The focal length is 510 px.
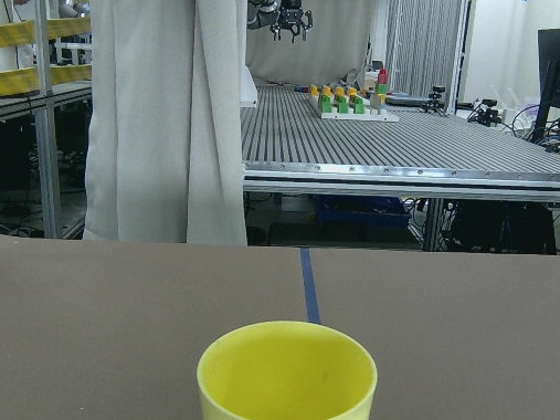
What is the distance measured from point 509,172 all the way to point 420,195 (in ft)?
0.69

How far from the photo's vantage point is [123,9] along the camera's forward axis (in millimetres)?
992

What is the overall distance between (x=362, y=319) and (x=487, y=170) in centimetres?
84.0

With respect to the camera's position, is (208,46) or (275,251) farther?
(208,46)

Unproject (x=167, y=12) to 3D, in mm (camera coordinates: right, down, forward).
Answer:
(-221, -389, 1014)

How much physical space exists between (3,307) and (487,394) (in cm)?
38.8

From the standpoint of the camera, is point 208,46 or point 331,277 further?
point 208,46

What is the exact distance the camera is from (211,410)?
0.663 ft

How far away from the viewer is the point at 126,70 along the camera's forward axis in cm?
101.9

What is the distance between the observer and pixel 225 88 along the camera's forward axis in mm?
1022

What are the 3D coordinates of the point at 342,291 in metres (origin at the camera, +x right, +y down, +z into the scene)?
(0.060, 0.078, 0.492)

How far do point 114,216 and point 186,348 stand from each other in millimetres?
789

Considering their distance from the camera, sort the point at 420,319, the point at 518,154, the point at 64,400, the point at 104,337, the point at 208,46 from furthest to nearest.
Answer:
the point at 518,154 > the point at 208,46 > the point at 420,319 > the point at 104,337 > the point at 64,400

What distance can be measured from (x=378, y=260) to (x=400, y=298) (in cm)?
8.6

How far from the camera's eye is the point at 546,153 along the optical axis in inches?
54.93

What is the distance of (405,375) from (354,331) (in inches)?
2.59

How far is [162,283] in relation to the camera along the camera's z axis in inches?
19.48

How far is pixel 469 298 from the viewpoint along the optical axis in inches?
19.08

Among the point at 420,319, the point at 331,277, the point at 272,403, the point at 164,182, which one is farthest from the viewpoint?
the point at 164,182

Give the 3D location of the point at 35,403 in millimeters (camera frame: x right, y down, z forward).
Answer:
(-152, 121, 332)

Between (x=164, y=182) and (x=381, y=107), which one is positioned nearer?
(x=164, y=182)

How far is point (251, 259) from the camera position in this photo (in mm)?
554

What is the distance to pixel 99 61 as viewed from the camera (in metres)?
1.05
